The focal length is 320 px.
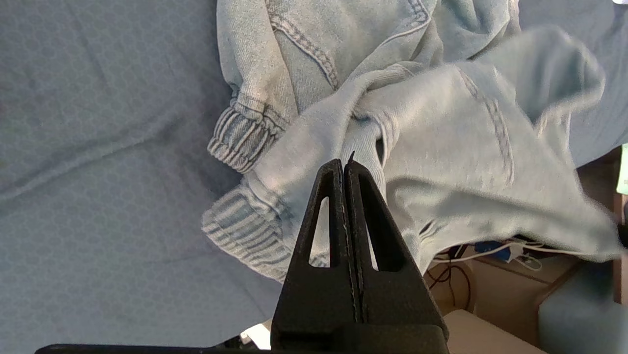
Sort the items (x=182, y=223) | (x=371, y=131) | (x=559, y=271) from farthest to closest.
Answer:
(x=559, y=271) > (x=182, y=223) > (x=371, y=131)

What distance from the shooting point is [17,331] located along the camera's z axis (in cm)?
19.3

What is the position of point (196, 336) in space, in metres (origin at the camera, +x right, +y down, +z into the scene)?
(-0.091, 0.120, 0.247)

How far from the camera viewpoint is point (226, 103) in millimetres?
236

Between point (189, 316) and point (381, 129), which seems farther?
point (189, 316)

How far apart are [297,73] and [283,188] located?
10.0 centimetres

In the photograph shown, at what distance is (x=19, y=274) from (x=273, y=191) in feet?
0.545

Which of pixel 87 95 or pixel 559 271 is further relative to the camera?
pixel 559 271

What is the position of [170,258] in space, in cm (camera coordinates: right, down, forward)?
(-10.3, 5.5, 22.8)

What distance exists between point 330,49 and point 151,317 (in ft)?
0.772

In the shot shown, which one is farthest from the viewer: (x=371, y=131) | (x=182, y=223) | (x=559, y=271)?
(x=559, y=271)

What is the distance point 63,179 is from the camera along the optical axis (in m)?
0.195

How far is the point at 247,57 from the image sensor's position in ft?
0.667

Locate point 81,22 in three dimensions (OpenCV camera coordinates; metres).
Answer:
(-0.140, -0.095, 0.190)

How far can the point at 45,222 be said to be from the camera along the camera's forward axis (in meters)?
0.194

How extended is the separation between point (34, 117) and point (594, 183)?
3.454ft

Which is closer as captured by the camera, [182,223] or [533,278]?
[182,223]

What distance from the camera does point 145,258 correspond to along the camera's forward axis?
0.223m

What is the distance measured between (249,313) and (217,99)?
17.6 cm

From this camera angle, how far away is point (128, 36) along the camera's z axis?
0.203 m

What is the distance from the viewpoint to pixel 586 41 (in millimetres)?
445

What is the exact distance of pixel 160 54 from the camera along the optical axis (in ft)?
0.698

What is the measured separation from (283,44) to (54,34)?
0.446 feet
